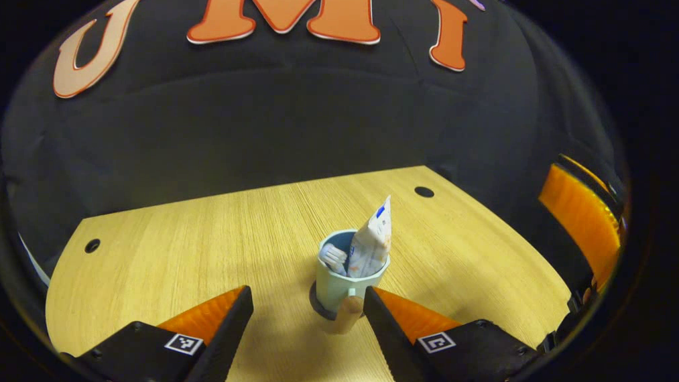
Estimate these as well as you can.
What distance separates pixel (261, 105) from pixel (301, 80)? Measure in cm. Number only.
7.9
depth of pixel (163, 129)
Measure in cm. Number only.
22.6
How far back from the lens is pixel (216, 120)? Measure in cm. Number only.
26.3
